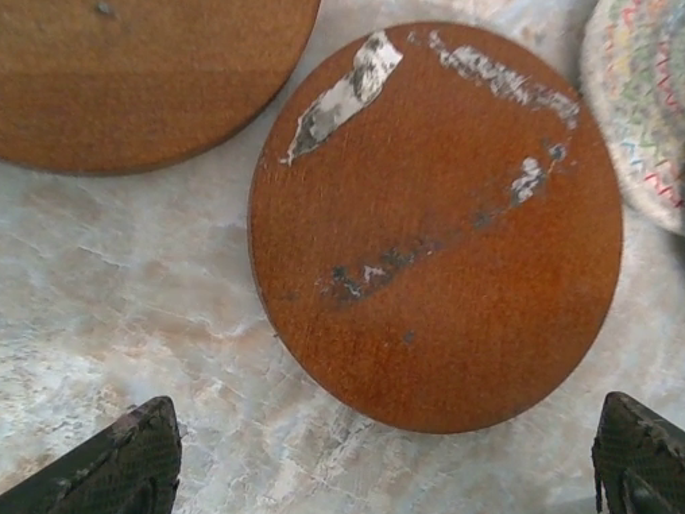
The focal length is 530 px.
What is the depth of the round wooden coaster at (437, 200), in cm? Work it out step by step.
Real size ≈ 10.7 cm
Edge pixels: (348, 403), (525, 50)
Size in the image = √((525 − 348)² + (403 − 50)²) = 395 px
Distance = focal length × real size ÷ size in the image = 530 × 10.7 ÷ 395 = 14.4 cm
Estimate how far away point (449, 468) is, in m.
0.15
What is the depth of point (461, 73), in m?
0.14
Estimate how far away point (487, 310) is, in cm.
14.3
